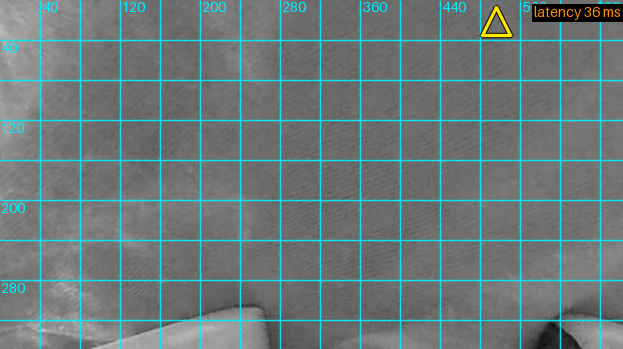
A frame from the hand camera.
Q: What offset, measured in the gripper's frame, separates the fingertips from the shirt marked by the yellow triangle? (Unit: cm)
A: 1.0 right, then 5.1 up, then 0.1 back
